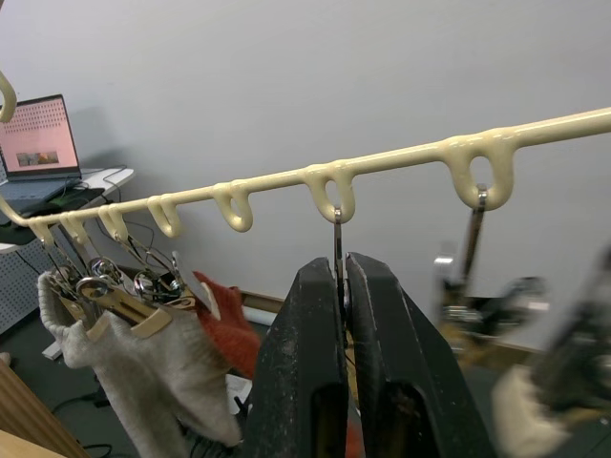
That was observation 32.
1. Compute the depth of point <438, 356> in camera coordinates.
6.6 centimeters.
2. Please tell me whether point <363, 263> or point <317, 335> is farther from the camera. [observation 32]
Point <363, 263>.
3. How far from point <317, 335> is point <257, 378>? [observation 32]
1.3 centimeters.
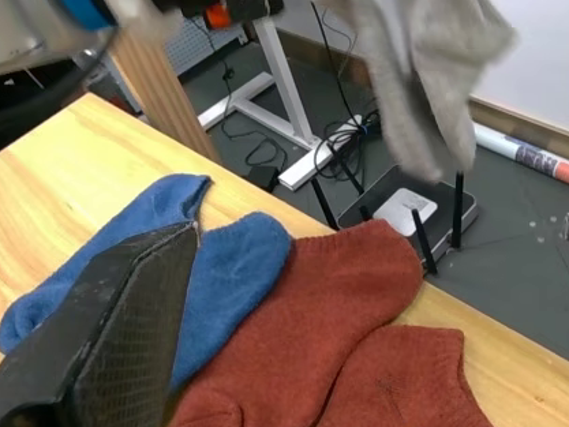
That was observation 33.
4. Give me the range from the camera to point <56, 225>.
49.7 centimeters.
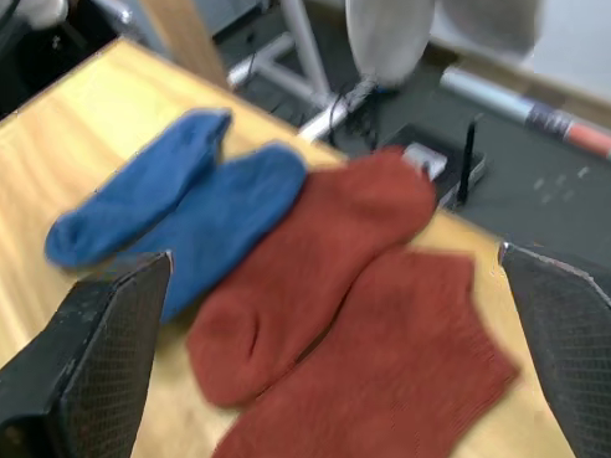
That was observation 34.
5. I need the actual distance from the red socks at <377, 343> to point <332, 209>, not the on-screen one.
9.6 centimeters.
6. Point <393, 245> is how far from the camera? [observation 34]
28.6 centimeters.
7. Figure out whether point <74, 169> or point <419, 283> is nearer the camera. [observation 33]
Point <419, 283>.
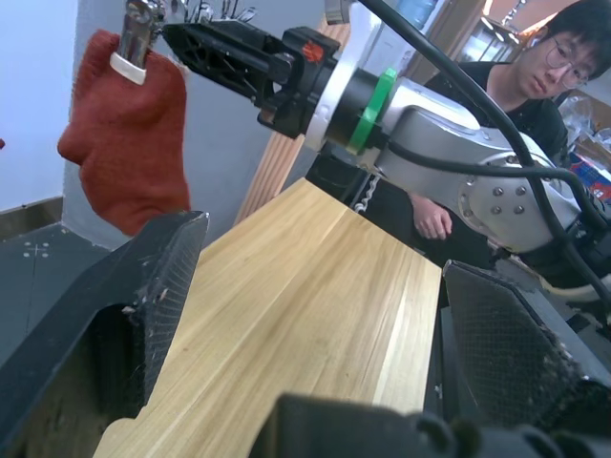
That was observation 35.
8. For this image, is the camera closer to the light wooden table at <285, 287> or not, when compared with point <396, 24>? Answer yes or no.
No.
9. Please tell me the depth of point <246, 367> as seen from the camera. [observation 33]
30.8 centimeters.
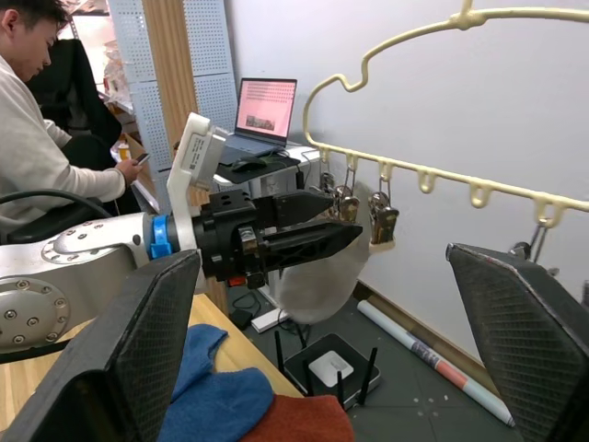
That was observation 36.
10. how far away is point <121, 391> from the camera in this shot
6.1 centimeters.
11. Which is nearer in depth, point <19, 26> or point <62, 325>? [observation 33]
Point <62, 325>.
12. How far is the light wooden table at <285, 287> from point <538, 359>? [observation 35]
37.7 centimeters.
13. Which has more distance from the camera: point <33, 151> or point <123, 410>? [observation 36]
Point <33, 151>.
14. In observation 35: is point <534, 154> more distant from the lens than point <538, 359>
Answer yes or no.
Yes.
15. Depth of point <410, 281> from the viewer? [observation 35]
56.4 centimeters.
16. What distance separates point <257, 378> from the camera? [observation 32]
6.4 centimeters.
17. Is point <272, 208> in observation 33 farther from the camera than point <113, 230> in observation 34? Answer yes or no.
Yes.
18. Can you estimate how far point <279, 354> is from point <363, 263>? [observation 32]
3.4 centimeters.
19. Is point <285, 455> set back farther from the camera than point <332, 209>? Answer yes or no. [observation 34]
No.
